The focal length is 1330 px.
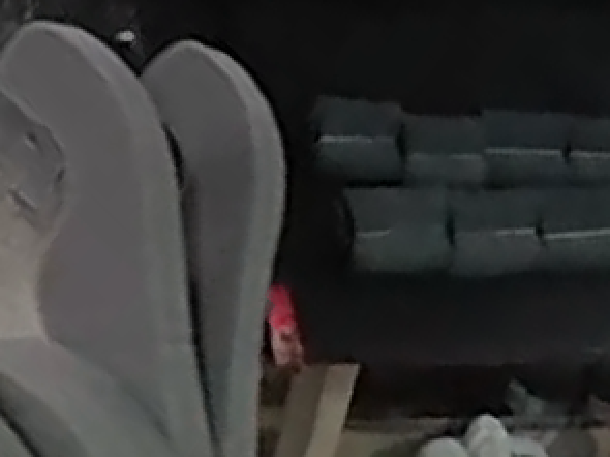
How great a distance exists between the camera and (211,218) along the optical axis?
42.6cm

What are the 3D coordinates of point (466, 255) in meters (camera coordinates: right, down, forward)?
(0.132, 0.021, 1.115)

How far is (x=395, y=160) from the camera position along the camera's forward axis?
3.967 ft

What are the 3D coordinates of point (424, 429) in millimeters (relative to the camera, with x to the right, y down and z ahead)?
(148, 249, 1705)

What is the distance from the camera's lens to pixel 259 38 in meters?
1.480

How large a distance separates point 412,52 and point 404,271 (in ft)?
1.901

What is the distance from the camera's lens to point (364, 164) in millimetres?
1205

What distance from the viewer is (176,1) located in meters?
1.420

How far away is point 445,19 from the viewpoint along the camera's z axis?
1.591 meters

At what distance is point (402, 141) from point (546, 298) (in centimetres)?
19.5

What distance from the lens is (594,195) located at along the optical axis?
3.784 ft

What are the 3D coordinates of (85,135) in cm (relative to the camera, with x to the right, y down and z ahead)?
(-6.5, -2.8, 39.2)

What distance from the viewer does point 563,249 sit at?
44.56 inches

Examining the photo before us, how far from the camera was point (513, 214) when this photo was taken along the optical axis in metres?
1.131
